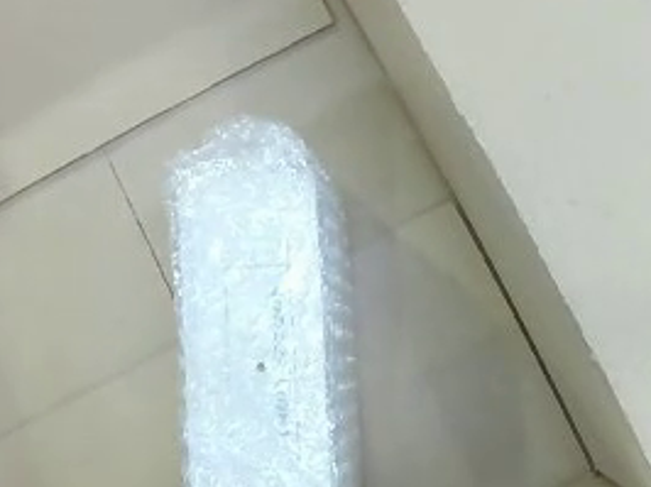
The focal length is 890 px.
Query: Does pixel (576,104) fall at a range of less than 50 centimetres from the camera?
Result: yes
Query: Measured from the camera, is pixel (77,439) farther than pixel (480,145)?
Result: yes
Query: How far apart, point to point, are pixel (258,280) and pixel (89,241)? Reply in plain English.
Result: Close to 12.3 centimetres.
